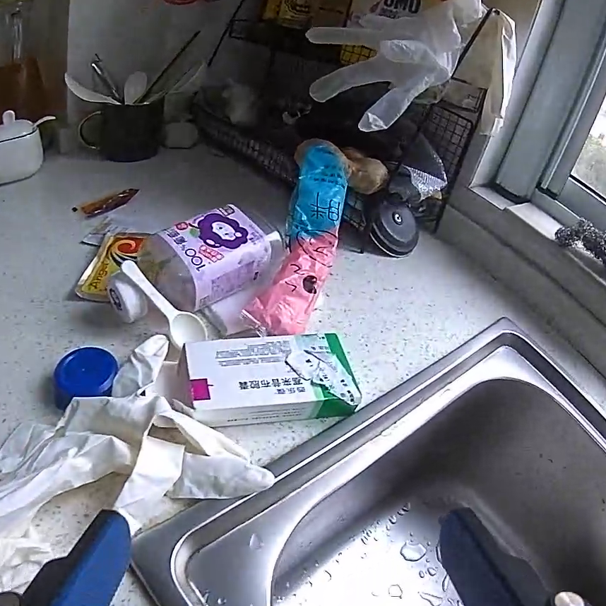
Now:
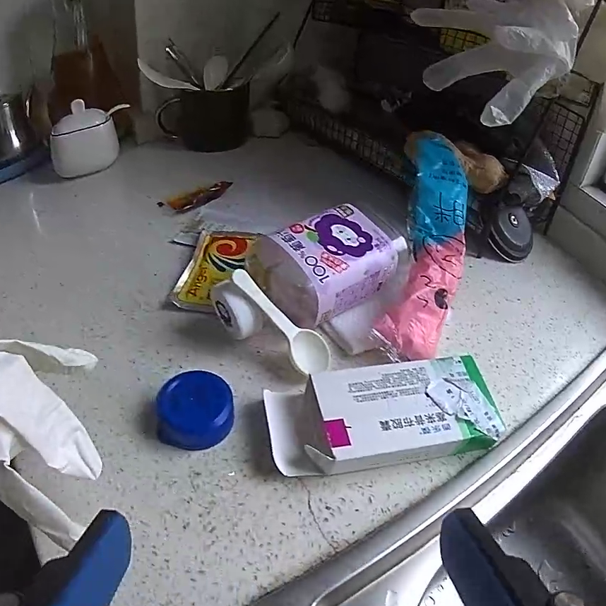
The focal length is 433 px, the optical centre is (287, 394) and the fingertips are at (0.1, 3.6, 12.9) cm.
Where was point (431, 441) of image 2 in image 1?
[285, 400]
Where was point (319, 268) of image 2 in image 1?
[197, 259]
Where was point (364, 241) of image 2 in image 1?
[240, 236]
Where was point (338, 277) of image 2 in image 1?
[213, 266]
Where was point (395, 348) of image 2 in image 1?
[263, 326]
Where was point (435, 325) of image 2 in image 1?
[303, 307]
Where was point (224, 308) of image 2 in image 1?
[116, 294]
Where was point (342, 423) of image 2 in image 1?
[205, 382]
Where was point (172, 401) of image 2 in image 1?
[66, 373]
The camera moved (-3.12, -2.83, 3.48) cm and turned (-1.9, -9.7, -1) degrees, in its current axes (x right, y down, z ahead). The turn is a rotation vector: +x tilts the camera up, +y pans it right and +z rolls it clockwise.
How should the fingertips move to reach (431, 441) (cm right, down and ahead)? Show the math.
Same point in image 1: (285, 400)
Lens distortion: too large to triangulate
Depth by eye ≈ 21.4 cm
Right of the camera ≈ 7.5 cm
Down from the camera ≈ 2.4 cm
From the fingertips = (right, down, depth) − fingertips = (7.5, 2.4, 21.4) − (0.1, 3.6, 12.9) = (7.4, -1.2, 8.5) cm
Between the fingers? no
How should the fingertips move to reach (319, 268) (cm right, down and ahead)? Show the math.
Same point in image 1: (197, 259)
Lens distortion: too large to triangulate
Depth by eye ≈ 25.0 cm
Right of the camera ≈ 1.9 cm
Down from the camera ≈ -7.5 cm
From the fingertips = (right, down, depth) − fingertips = (1.9, -7.5, 25.0) − (0.1, 3.6, 12.9) = (1.8, -11.1, 12.1) cm
Between the fingers? no
